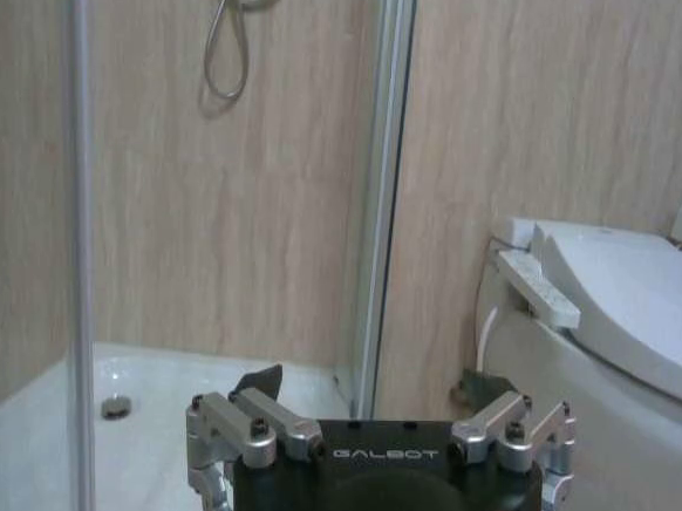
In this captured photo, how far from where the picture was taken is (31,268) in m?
0.994

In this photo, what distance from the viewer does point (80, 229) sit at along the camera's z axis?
417 mm

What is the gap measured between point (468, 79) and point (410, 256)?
462 millimetres

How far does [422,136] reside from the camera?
1.212m

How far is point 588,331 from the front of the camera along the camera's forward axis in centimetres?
78.8

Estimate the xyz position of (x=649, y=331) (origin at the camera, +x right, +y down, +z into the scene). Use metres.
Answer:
(0.597, 0.110, 0.713)

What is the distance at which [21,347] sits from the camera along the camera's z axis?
3.219 ft

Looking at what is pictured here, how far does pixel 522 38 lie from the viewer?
119.6 cm

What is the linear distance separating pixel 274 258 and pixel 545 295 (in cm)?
77.1

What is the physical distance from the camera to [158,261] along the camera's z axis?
120.3 centimetres

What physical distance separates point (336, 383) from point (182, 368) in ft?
1.577

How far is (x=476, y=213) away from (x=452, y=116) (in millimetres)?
251

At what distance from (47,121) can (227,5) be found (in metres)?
0.528

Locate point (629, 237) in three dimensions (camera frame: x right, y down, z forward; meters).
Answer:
(0.807, -0.038, 1.029)

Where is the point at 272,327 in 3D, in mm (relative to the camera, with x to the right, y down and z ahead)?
(-217, 172, 1247)

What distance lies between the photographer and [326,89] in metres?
1.170

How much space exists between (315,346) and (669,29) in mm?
1412

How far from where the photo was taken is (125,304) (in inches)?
47.73
